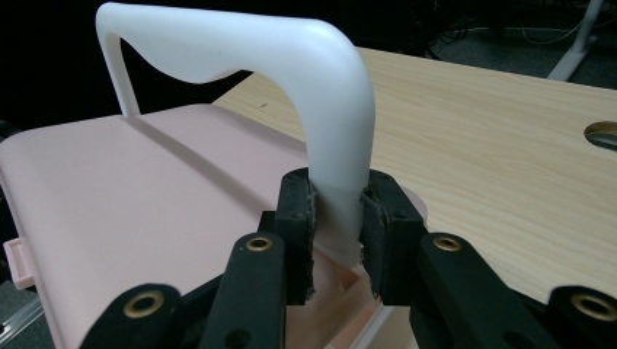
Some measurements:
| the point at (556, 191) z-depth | 31.0 centimetres |
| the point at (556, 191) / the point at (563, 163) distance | 4.0 centimetres |
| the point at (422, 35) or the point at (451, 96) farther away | the point at (422, 35) |
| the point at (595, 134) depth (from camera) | 35.4 centimetres |
